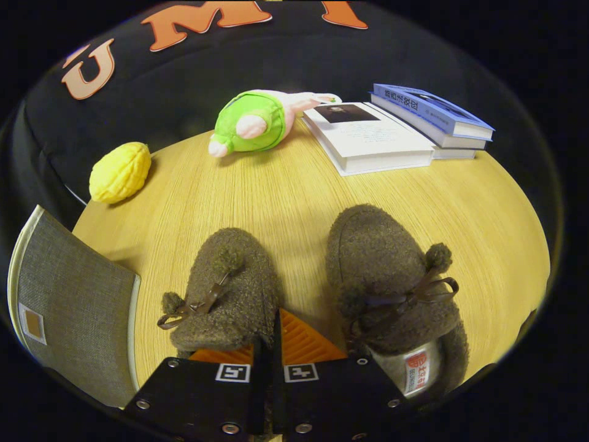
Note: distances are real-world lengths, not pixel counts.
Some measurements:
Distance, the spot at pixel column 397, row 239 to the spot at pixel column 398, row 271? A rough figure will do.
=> approximately 3 centimetres
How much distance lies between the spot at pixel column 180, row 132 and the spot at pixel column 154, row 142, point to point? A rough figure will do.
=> approximately 11 centimetres
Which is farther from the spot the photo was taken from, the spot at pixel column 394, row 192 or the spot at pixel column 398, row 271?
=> the spot at pixel column 394, row 192
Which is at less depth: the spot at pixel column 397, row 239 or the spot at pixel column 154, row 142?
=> the spot at pixel column 397, row 239
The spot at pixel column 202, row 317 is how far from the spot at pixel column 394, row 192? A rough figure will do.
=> approximately 26 centimetres
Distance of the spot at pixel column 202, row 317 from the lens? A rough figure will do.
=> approximately 10 centimetres
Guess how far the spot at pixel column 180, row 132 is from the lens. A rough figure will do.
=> approximately 51 centimetres
